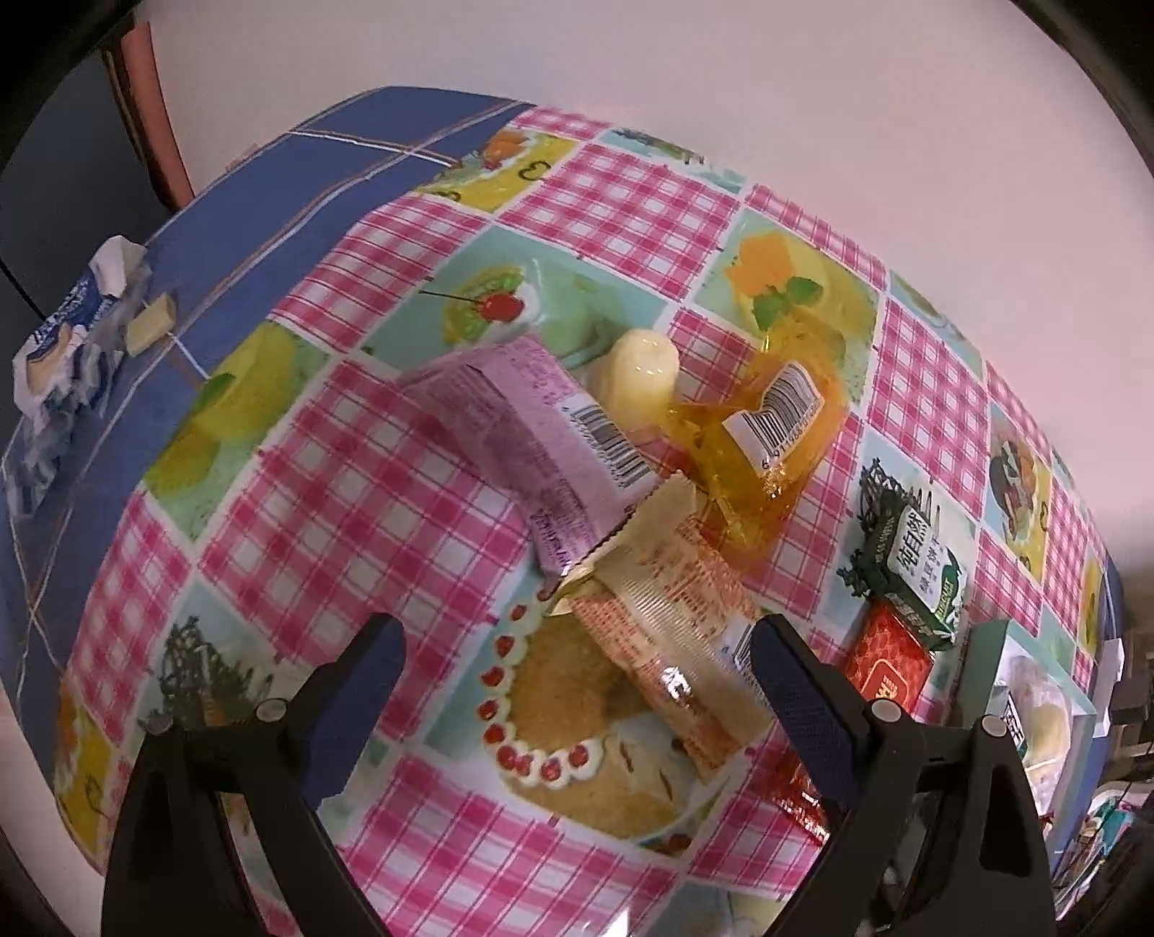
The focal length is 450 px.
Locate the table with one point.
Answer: <361, 498>
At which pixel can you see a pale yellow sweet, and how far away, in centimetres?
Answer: <642, 365>, 16 cm
